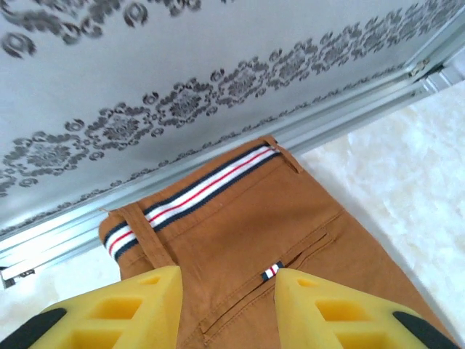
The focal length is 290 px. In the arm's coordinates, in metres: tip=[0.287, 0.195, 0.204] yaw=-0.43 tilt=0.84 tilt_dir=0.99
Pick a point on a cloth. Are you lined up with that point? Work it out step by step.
Cloth: pixel (249, 216)
Spot straight below the gripper: (196, 285)
Error right in the image: about 0.051 m
Error up in the image: about 0.066 m
Image right, in the arm's axes = (cos(yaw), sin(yaw)) = (cos(-0.43), sin(-0.43)) = (0.909, -0.417)
Image up, in the arm's axes = (-sin(yaw), cos(yaw)) = (0.417, 0.909)
Move = error right * image right + error up * image up = 0.051 * (0.909, -0.417) + 0.066 * (0.417, 0.909) = (0.074, 0.039) m
New position = tip + move = (0.287, 0.195) + (0.074, 0.039) = (0.361, 0.234) m
Length of the move = sqrt(0.074^2 + 0.039^2) = 0.084 m
Lined up (within 0.02 m)? 0.084 >= 0.02, so no
